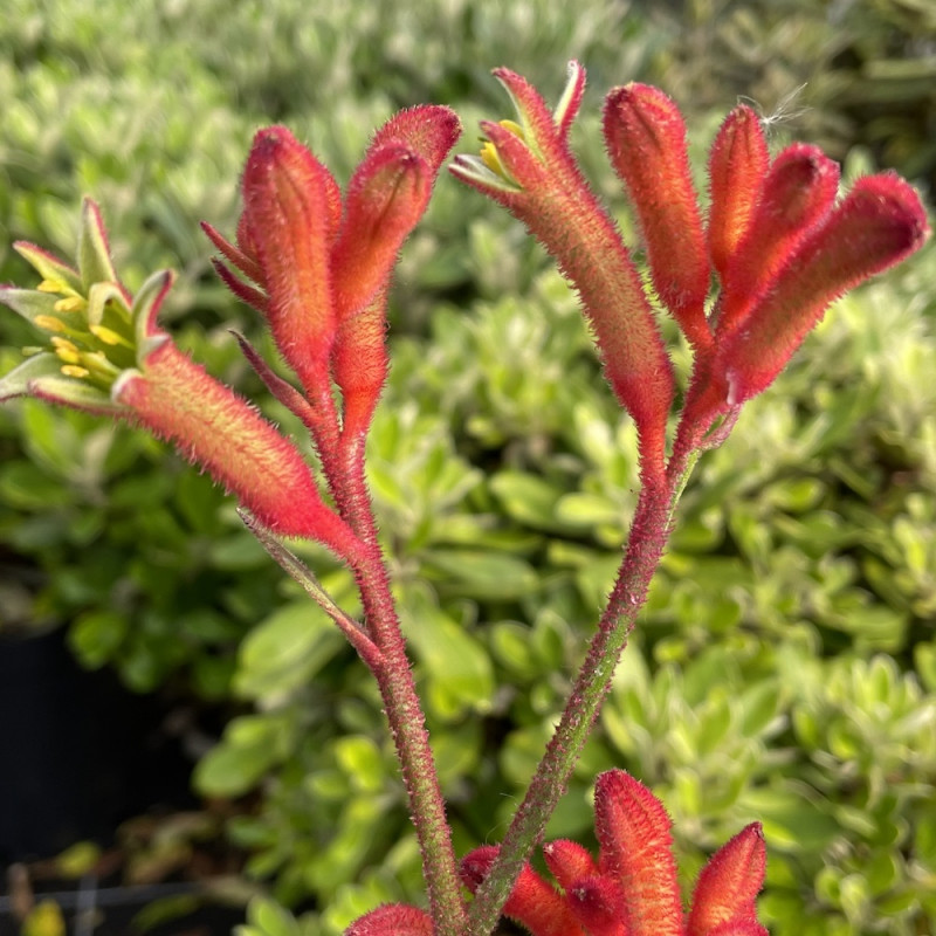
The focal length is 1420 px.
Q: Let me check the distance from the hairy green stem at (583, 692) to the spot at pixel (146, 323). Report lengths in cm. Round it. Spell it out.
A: Five centimetres.
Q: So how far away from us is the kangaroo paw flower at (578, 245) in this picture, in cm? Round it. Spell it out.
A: Fourteen centimetres.
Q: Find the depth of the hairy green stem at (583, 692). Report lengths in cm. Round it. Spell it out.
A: Thirteen centimetres.
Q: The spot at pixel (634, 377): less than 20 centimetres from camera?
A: Yes.
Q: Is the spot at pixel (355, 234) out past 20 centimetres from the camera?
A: No.
